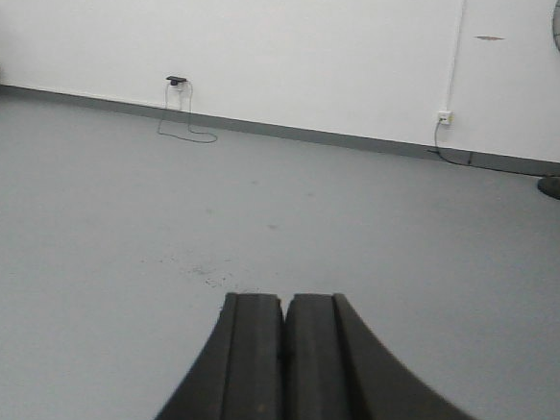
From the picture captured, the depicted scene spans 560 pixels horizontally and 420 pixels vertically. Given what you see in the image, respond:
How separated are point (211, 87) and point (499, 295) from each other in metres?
2.545

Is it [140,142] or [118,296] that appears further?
[140,142]

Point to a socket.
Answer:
[444,116]

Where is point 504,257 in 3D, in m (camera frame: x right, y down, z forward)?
(0.953, 0.200, 2.023)

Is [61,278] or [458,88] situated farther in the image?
[458,88]

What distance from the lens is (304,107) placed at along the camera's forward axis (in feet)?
11.054

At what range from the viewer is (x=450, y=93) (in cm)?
299.7

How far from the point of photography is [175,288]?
175.0 cm

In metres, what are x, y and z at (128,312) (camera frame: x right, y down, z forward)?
(-0.510, 0.346, 1.618)

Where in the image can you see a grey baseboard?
(295, 132)

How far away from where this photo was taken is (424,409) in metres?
0.090

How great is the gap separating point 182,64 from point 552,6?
2.435 m

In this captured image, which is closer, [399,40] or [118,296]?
[118,296]

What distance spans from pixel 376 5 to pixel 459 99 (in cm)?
78.7

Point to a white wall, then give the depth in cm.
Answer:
[315,54], 318.7 cm

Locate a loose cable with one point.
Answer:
(191,131)

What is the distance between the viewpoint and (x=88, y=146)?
3201mm

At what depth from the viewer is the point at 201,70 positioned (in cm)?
352.5

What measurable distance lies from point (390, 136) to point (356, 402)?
327.1 centimetres

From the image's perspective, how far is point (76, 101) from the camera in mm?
4033

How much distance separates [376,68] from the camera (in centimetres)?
309.3
